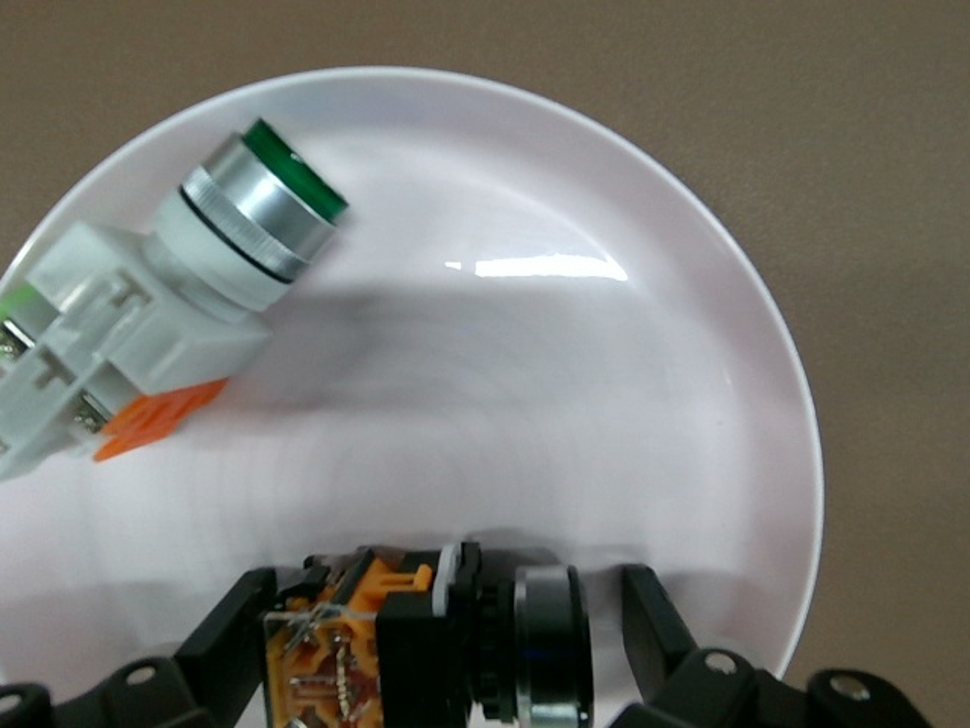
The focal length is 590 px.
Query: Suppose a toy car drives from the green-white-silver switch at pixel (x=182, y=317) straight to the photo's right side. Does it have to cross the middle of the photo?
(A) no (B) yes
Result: B
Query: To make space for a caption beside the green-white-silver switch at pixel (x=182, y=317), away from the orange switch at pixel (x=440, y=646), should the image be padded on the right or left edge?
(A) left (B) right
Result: A
